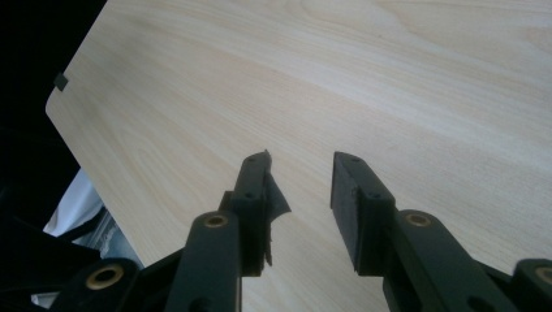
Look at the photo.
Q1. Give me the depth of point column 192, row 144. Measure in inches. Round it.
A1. 10 inches

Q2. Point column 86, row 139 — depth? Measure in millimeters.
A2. 350 millimeters

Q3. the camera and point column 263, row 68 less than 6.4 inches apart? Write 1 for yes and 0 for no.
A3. 0

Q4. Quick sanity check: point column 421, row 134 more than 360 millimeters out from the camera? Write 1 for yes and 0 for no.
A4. 0

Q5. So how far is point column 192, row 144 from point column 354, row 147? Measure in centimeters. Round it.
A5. 14 centimeters

